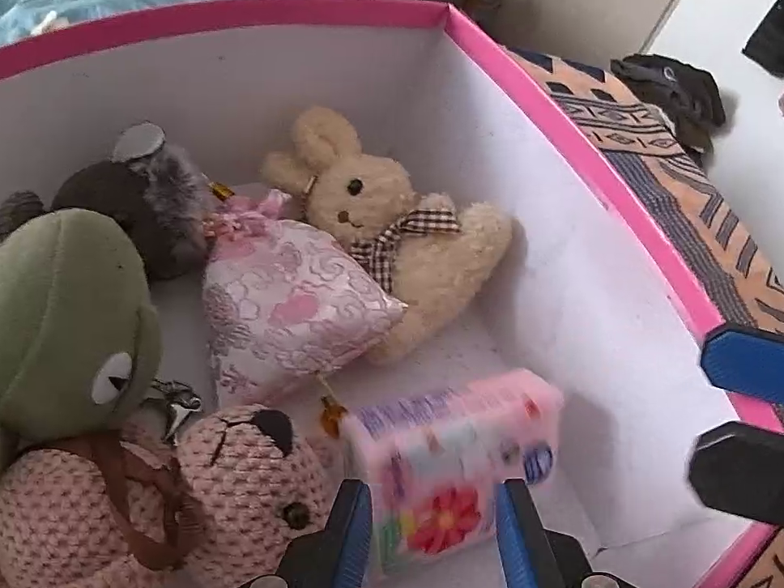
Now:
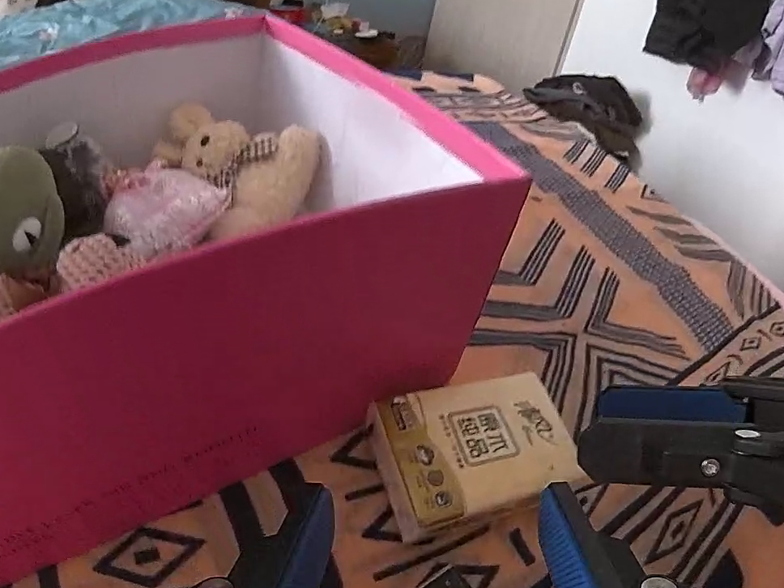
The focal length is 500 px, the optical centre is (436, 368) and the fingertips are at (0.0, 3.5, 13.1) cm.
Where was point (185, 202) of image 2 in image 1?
[342, 313]
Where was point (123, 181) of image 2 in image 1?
[228, 226]
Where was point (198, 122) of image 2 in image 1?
[337, 144]
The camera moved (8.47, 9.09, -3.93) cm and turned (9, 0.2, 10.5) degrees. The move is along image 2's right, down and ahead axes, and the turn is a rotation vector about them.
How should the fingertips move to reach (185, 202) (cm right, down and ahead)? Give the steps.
In image 1: (342, 313)
Lens distortion: too large to triangulate
Depth ≈ 20.2 cm
Right of the camera ≈ -11.7 cm
Down from the camera ≈ -7.7 cm
From the fingertips = (right, down, depth) - fingertips = (-11.7, -7.7, 20.2) - (0.0, 3.5, 13.1) = (-11.7, -11.2, 7.1) cm
Would the fingertips close on that exact spot? no
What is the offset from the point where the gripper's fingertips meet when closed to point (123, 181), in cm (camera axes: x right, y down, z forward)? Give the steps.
In image 1: (228, 226)
Lens distortion: too large to triangulate
Depth ≈ 22.3 cm
Right of the camera ≈ -17.4 cm
Down from the camera ≈ -10.3 cm
From the fingertips = (right, down, depth) - fingertips = (-17.4, -10.3, 22.3) - (0.0, 3.5, 13.1) = (-17.4, -13.8, 9.2) cm
Would the fingertips close on that exact spot? no
